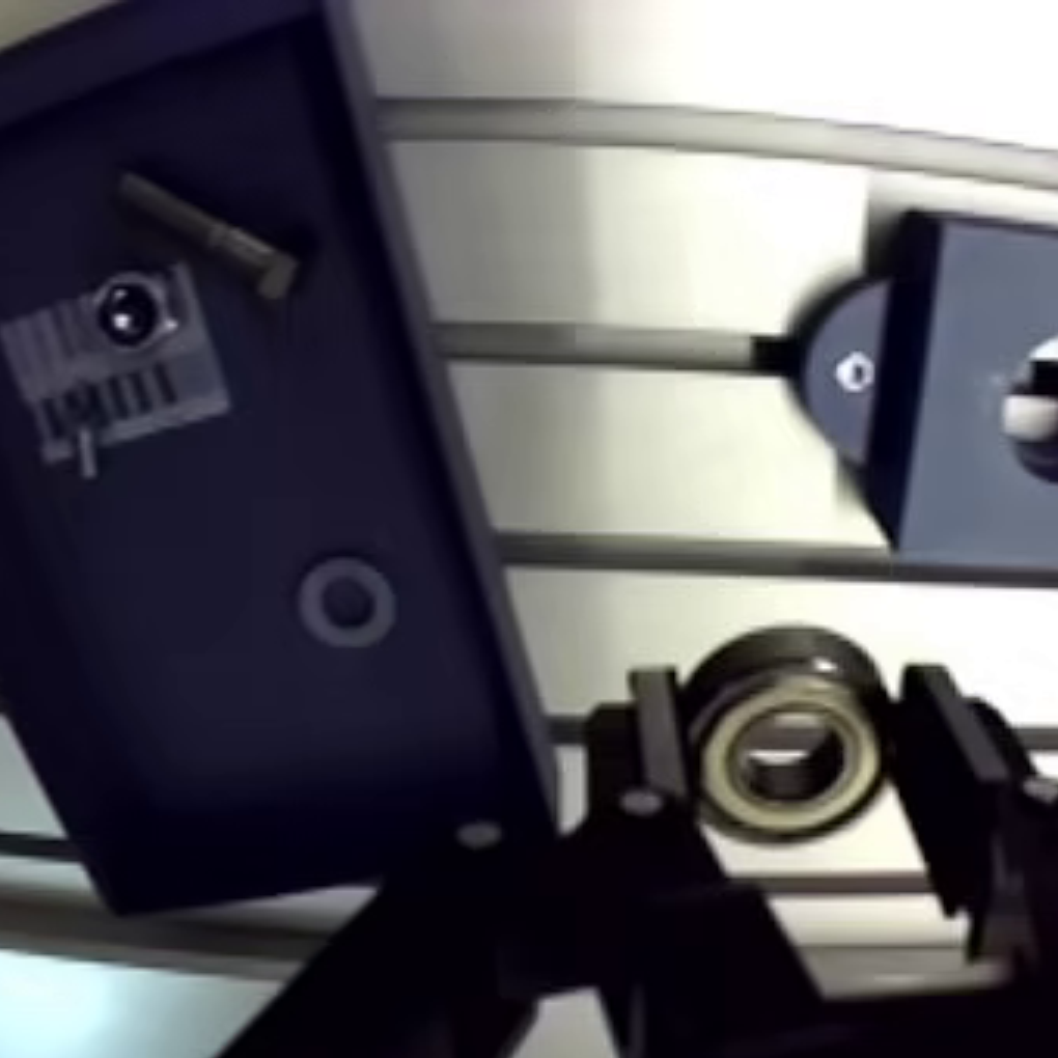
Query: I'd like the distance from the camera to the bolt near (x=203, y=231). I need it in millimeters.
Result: 234
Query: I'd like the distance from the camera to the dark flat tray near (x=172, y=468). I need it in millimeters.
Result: 268
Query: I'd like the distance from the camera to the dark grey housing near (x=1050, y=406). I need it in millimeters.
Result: 267
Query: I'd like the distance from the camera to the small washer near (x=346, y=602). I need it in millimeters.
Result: 282
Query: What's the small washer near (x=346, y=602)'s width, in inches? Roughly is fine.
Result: 1
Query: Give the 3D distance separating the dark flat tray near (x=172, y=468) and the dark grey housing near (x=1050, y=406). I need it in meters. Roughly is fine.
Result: 0.21
